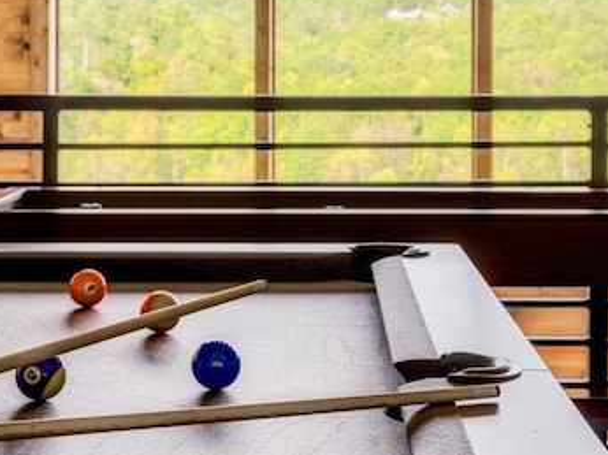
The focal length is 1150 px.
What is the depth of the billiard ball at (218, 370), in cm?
141.1
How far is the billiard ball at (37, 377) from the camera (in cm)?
138.1
